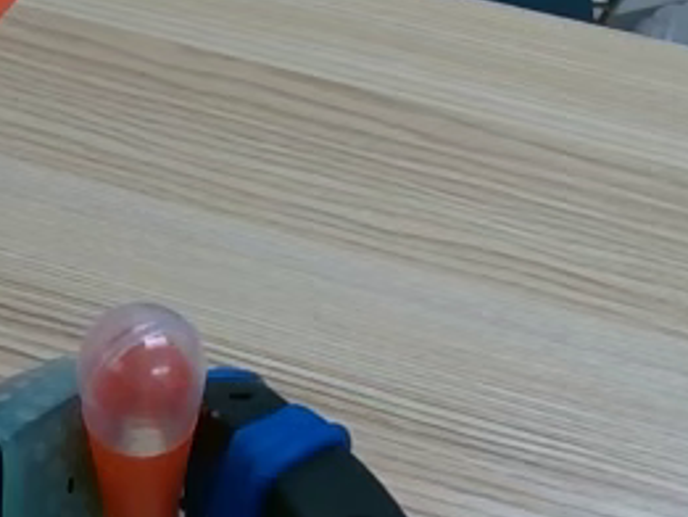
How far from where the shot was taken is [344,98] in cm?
36.8

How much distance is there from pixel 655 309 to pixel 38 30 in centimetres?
23.4

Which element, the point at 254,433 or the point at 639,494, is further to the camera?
the point at 639,494

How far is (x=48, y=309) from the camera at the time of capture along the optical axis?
0.289 meters

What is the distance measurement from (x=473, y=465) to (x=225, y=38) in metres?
0.192

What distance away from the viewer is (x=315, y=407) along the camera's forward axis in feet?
0.906

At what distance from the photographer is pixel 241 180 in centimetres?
33.4

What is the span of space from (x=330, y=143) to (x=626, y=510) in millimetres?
154

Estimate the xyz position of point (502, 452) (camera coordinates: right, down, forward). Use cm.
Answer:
(4.1, 5.1, 27.3)

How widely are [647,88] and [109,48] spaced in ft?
0.634

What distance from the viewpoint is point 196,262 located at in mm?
307

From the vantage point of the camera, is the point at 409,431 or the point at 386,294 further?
the point at 386,294

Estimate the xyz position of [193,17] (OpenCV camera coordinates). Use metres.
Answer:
(-0.056, -0.089, 0.392)

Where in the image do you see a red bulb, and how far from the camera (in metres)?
(135, 410), 0.101 metres

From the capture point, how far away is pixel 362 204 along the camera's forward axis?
0.333 m

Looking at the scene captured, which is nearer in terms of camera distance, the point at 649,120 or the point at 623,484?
the point at 623,484

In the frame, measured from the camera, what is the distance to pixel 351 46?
0.389m

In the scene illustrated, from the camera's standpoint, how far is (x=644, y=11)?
61.47 inches
